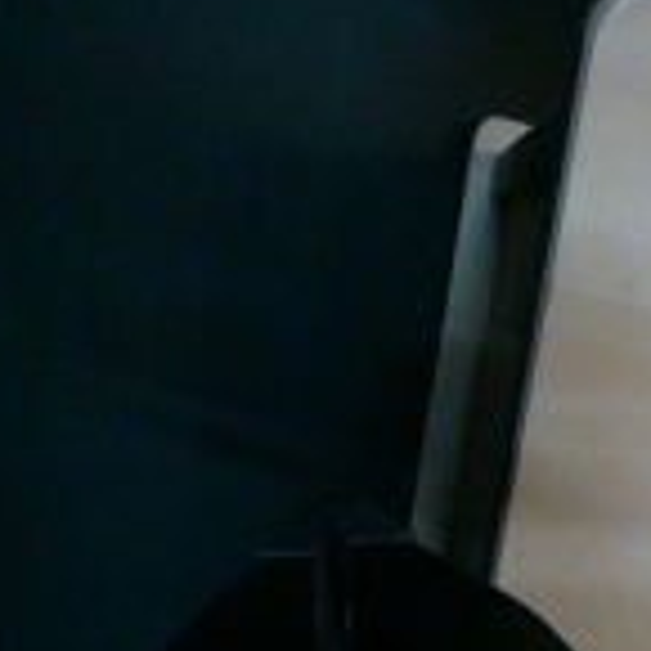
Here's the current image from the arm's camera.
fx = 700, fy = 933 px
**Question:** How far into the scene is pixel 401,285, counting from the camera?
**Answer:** 266 mm

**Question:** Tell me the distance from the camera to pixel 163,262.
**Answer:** 265 mm

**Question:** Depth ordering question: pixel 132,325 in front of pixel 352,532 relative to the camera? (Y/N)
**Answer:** N

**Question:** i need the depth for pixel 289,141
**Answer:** 264 mm

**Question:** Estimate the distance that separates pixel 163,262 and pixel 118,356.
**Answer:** 32 mm

